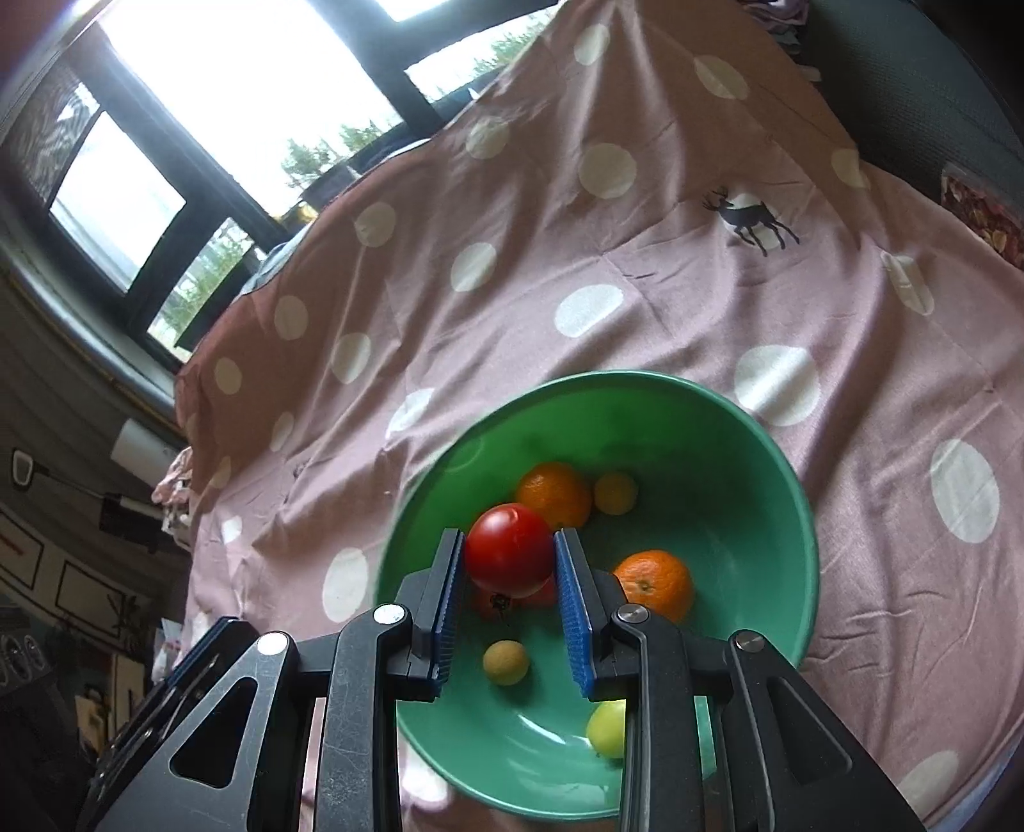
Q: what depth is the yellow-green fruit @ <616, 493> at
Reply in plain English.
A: The distance between the lens and the yellow-green fruit @ <616, 493> is 22 centimetres.
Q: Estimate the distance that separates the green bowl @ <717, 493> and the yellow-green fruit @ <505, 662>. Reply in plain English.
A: In the real scene, the green bowl @ <717, 493> and the yellow-green fruit @ <505, 662> are separated by 15 centimetres, point to point.
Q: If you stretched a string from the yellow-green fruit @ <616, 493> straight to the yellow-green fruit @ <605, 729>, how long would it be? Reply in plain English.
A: The straight-line distance between the yellow-green fruit @ <616, 493> and the yellow-green fruit @ <605, 729> is 13 centimetres.
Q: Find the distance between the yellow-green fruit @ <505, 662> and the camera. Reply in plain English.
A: The camera sees the yellow-green fruit @ <505, 662> at a depth of 19 centimetres.
